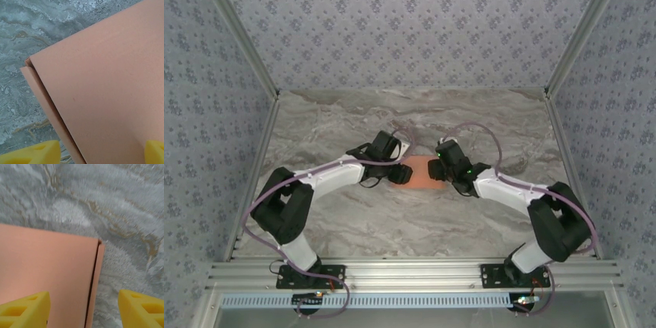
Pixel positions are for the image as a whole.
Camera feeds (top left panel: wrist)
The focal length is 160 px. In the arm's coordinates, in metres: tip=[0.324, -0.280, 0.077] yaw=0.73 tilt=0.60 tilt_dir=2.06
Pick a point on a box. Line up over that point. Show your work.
Box: pixel (130, 81)
Spot straight below the gripper: (100, 146)
Gap right in the picture ~ 0.023 m
Gap up in the picture ~ 0.042 m
Picture right, in the arm's axes = (cos(yaw), sin(yaw)) = (cos(0.73), sin(0.73)) = (0.745, 0.667)
Picture up, in the arm's axes = (-sin(yaw), cos(yaw)) = (-0.667, 0.745)
Move = gap right * picture right + gap up * picture up = 0.023 * (0.745, 0.667) + 0.042 * (-0.667, 0.745) = (-0.011, 0.047) m
Goal = tip + move = (0.324, -0.280) + (-0.011, 0.047) = (0.313, -0.233) m
Distance to move = sqrt((-0.011)**2 + 0.047**2) = 0.048 m
Lined up before moving (within 0.02 m)? 0.048 >= 0.02, so no
